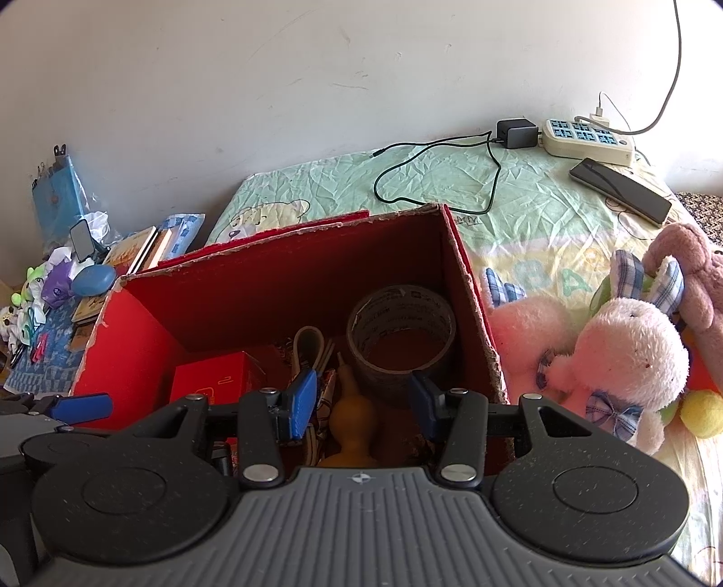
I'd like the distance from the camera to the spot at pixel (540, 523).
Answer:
4.0cm
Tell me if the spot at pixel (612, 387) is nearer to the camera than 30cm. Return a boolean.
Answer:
true
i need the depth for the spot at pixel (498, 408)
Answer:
8.9cm
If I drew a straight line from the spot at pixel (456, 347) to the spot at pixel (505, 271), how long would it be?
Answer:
14.5cm
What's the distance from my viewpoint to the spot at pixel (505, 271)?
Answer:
33.7cm
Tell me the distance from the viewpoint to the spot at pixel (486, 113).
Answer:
52.1cm
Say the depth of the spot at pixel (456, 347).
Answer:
23.6cm
